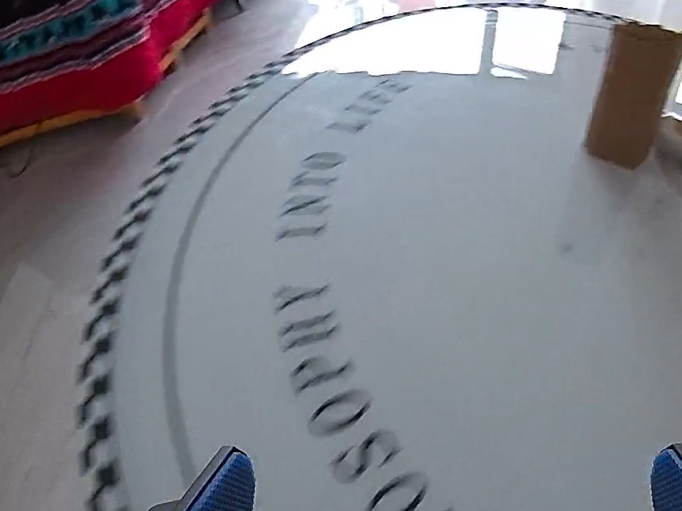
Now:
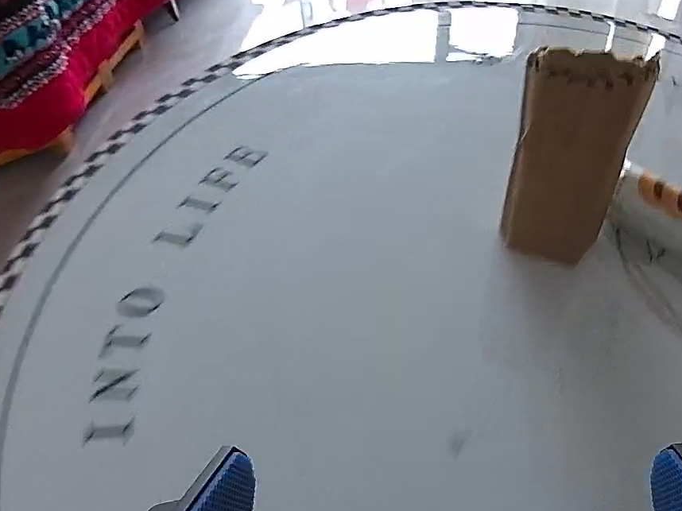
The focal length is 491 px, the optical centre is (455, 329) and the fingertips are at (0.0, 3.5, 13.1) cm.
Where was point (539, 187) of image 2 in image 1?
[609, 114]
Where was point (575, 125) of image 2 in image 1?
[636, 72]
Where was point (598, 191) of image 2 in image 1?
[648, 122]
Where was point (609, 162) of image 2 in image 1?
[654, 102]
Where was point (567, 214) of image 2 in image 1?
[629, 133]
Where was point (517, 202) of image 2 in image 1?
[598, 123]
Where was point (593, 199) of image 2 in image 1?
[644, 127]
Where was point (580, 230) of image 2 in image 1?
[637, 145]
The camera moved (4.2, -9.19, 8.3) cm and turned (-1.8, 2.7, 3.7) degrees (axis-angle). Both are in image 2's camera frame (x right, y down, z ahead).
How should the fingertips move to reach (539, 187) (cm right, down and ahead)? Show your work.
In image 1: (609, 114)
Lens distortion: too large to triangulate
Depth ≈ 18.5 cm
Right of the camera ≈ 3.3 cm
Down from the camera ≈ -5.6 cm
Offset = (right, down, depth) − fingertips = (3.3, -5.6, 18.5) − (0.0, 3.5, 13.1) = (3.3, -9.1, 5.4) cm
Would closing now pinch that exact spot? no
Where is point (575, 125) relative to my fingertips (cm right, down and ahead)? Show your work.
In image 1: (636, 72)
Lens distortion: too large to triangulate
Depth ≈ 15.9 cm
Right of the camera ≈ 4.2 cm
Down from the camera ≈ -7.2 cm
Offset = (right, down, depth) − fingertips = (4.2, -7.2, 15.9) − (0.0, 3.5, 13.1) = (4.2, -10.7, 2.8) cm
Would closing now pinch that exact spot? no
